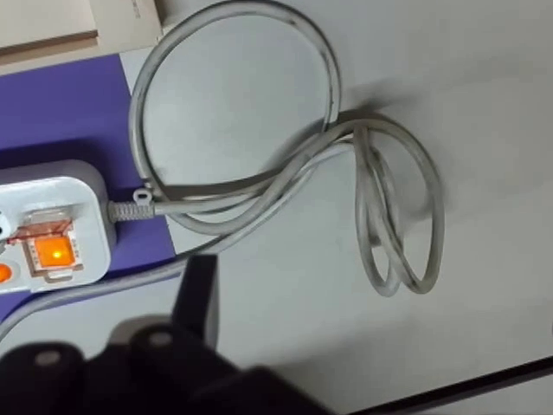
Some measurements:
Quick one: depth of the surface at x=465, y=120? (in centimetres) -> About 45 cm
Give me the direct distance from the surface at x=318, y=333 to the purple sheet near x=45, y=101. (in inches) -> About 10 in
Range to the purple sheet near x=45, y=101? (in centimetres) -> About 40 cm
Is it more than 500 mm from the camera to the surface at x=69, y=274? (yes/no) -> No
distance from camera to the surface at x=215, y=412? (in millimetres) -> About 90 mm
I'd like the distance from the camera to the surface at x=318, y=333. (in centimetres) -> About 50 cm
